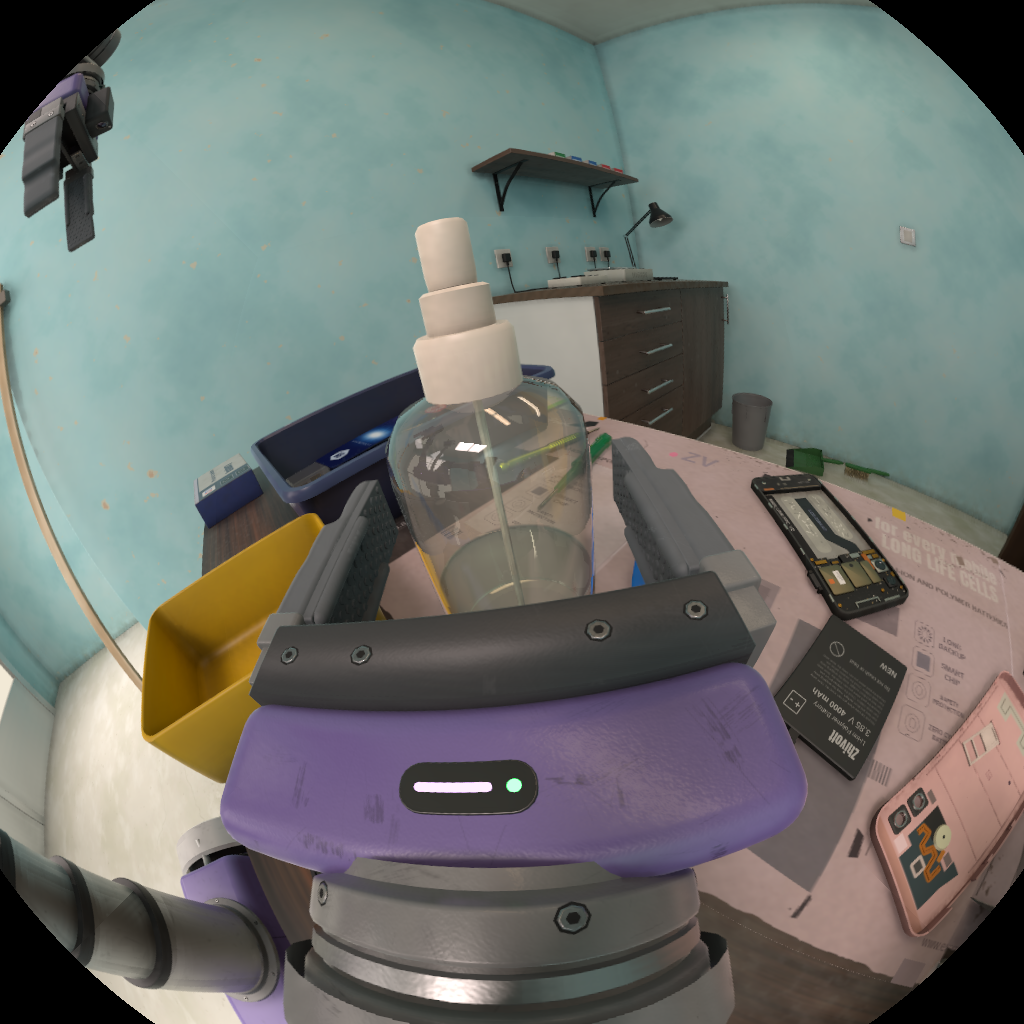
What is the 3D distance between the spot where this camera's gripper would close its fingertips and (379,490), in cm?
4.8

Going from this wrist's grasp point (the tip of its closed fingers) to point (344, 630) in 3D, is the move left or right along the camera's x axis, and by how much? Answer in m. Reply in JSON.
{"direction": "left", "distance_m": 0.028}

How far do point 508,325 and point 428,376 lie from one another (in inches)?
1.06

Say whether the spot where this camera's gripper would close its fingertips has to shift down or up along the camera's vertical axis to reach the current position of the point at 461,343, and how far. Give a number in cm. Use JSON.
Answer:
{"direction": "up", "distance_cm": 3.4}

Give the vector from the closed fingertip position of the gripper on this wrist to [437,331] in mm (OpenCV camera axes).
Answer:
(-15, -40, -59)

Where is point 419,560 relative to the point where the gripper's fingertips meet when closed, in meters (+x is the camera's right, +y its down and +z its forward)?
(-0.062, 0.046, 0.116)

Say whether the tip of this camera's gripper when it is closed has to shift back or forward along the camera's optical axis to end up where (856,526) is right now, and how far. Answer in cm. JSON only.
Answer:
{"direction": "forward", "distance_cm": 4.8}

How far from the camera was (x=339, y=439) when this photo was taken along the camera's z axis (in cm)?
46.4

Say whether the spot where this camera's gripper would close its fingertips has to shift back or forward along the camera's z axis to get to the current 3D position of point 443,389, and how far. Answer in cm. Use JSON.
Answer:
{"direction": "back", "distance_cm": 5.4}

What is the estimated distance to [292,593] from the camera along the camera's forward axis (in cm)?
9.5

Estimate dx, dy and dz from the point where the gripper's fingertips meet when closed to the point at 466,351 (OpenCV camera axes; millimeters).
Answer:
(-6, -32, -61)

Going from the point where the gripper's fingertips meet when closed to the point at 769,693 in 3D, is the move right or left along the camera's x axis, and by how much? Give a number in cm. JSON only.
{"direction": "right", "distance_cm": 4.5}

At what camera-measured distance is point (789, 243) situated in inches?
46.48

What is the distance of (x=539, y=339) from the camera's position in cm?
122.8

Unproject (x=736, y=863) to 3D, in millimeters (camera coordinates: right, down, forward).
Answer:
(86, 134, 80)

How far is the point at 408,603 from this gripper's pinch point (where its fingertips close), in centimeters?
12.3

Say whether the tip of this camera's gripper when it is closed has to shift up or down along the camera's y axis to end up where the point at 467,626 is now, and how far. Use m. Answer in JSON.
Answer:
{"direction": "down", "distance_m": 0.031}

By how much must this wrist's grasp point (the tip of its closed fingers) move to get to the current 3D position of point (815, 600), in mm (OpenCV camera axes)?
(188, 63, 17)

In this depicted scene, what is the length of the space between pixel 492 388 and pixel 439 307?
0.027m

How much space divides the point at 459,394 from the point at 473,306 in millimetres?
25
